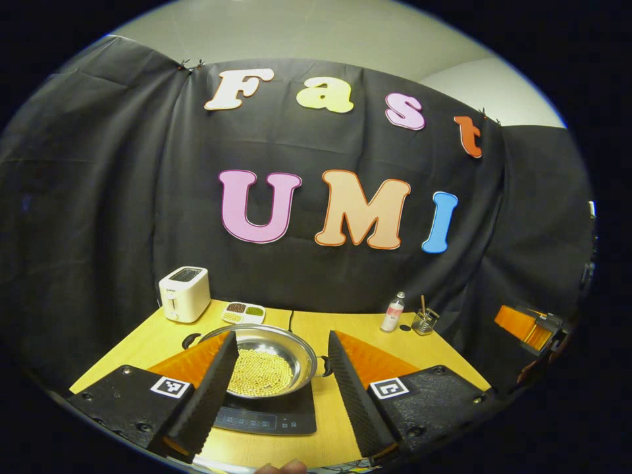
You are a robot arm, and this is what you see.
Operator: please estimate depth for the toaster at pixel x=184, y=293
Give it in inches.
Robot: 20.4 inches
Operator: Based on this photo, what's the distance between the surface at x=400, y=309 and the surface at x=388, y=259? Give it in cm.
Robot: 22.4 centimetres
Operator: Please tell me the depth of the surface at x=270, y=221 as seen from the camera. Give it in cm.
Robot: 72.8 centimetres
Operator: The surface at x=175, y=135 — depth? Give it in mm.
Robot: 627 millimetres
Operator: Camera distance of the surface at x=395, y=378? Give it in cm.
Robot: 6.7 centimetres
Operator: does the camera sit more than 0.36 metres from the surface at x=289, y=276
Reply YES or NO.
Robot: YES
